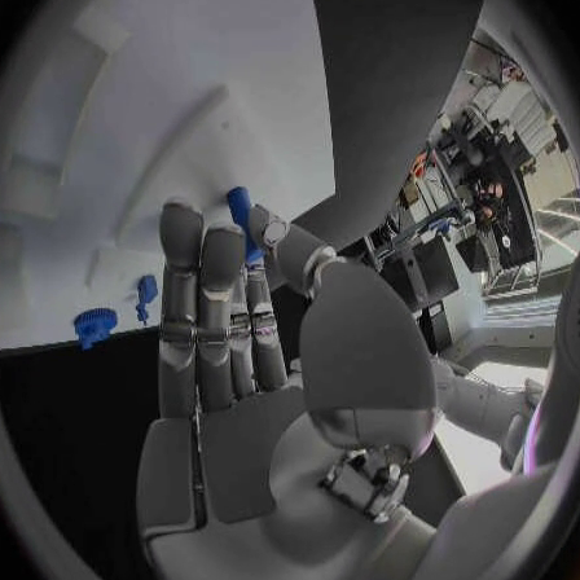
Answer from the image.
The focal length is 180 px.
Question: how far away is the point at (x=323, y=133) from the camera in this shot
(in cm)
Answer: approx. 10.6 centimeters

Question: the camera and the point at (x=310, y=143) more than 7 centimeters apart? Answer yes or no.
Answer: yes

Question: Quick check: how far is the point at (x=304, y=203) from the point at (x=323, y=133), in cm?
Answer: approx. 8.4 centimeters

